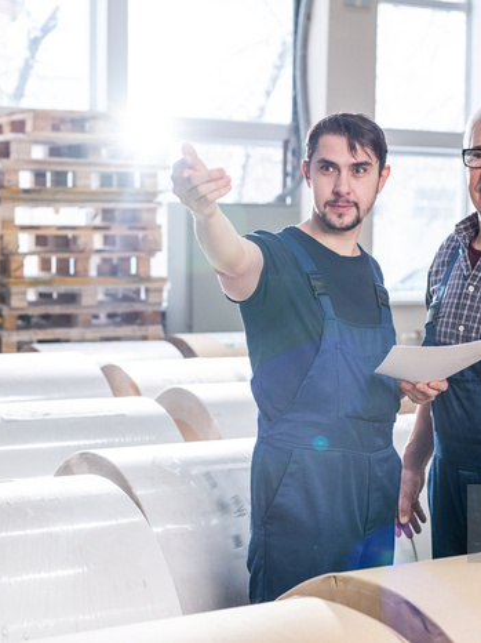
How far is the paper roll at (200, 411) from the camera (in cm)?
381.8
